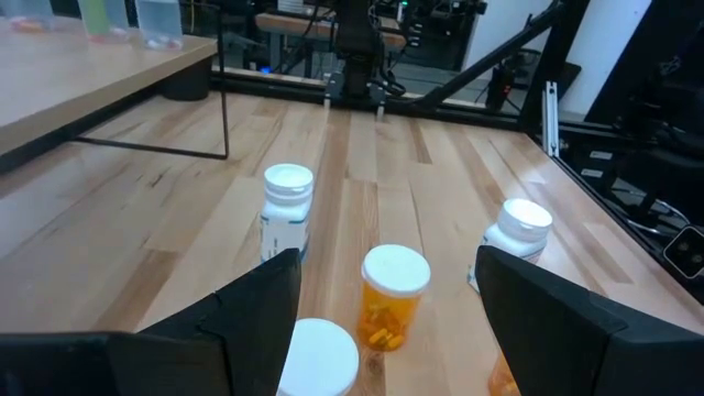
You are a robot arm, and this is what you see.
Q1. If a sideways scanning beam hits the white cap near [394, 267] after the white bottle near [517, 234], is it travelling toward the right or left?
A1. Left.

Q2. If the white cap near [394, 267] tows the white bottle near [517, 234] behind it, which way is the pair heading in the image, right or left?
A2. Left.

